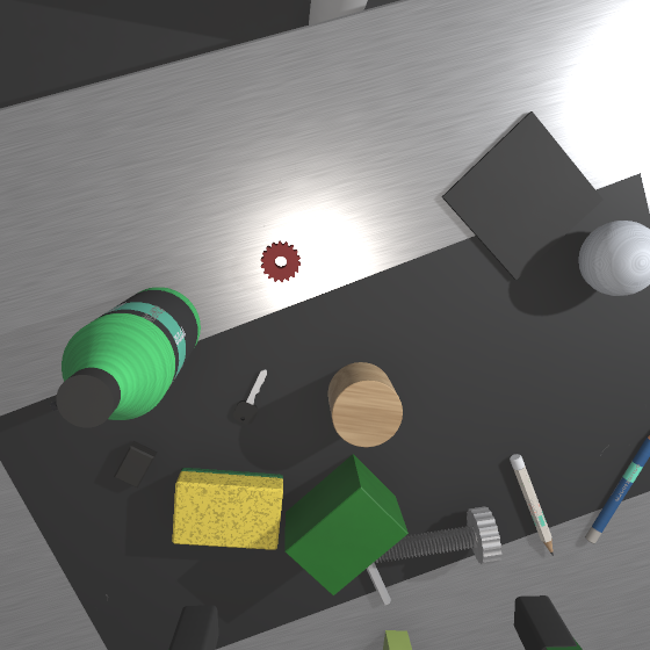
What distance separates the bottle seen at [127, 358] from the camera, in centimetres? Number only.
33
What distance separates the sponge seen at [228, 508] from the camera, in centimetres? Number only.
48
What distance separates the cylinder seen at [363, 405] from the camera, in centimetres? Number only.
45
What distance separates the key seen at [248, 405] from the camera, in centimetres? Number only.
49
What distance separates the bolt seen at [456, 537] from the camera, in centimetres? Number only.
50
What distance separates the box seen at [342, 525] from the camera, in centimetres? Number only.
46
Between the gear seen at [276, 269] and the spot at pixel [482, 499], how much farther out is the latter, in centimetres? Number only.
8
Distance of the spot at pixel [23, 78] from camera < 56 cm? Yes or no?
No.
